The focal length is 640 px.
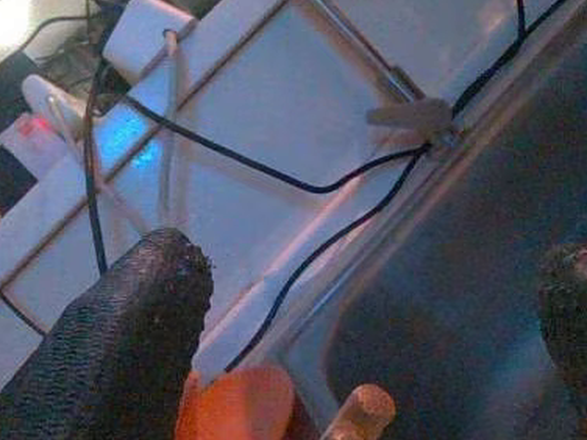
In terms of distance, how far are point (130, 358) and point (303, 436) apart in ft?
1.023

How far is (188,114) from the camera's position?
546mm

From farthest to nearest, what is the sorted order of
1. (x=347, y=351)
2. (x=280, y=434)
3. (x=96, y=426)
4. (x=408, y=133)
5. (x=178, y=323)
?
(x=408, y=133) > (x=347, y=351) > (x=280, y=434) > (x=178, y=323) > (x=96, y=426)

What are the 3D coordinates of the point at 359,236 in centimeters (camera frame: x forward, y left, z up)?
(56.0, -5.9, -1.6)

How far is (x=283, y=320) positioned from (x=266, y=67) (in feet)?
0.728

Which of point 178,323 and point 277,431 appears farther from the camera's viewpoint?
point 277,431

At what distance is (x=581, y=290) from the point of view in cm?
8.5

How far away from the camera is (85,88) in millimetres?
564

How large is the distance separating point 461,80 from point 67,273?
1.303 feet

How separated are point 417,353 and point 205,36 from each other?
1.026ft

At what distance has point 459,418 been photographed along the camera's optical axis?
466 millimetres

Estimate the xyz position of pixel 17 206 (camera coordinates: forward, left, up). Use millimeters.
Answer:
(518, 224, 10)

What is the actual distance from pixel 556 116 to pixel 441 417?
0.260 metres

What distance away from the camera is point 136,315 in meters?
0.077

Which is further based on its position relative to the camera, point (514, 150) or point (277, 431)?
point (514, 150)

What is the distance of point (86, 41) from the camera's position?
0.568 meters

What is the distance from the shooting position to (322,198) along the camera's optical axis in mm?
578

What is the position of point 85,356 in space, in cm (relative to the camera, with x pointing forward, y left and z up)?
(6.9, 2.3, -1.5)

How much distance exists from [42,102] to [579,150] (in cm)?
45.0

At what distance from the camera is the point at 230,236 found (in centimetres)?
57.0

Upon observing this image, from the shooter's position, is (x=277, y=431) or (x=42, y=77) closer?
(x=277, y=431)

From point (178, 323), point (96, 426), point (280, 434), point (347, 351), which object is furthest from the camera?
point (347, 351)

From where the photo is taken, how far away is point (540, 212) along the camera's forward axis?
507 mm
